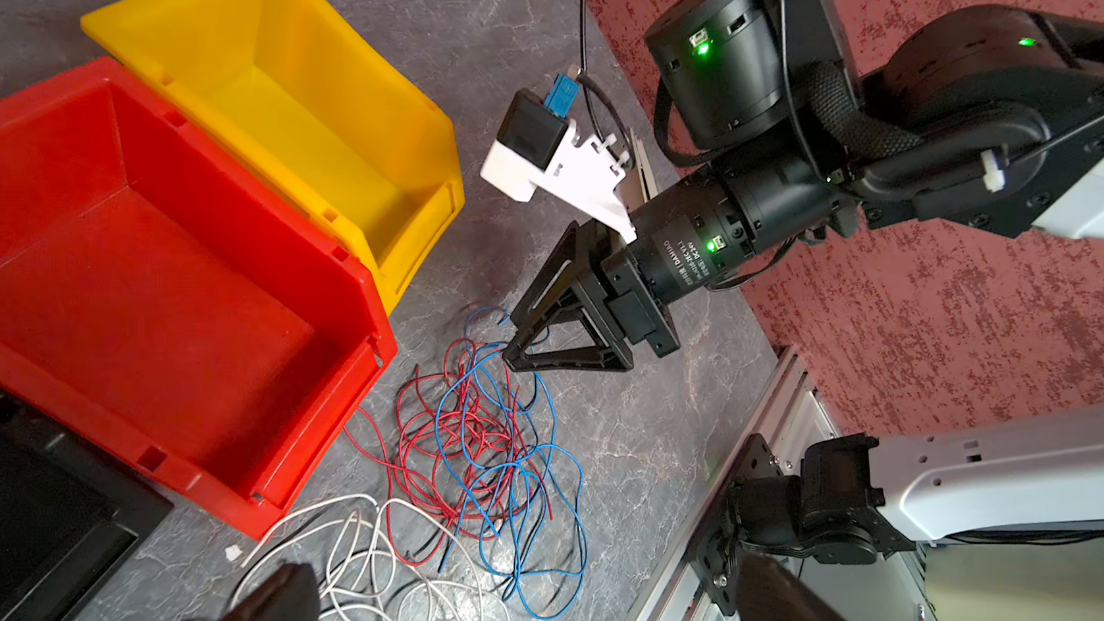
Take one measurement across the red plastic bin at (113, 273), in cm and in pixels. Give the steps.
Physical size: about 12.2 cm
Edge pixels: (38, 407), (217, 147)
Apparent size = sqrt((217 - 38)^2 + (407 - 147)^2) = 316 px
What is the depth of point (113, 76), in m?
0.19
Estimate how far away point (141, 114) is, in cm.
20.2
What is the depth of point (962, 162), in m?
0.17
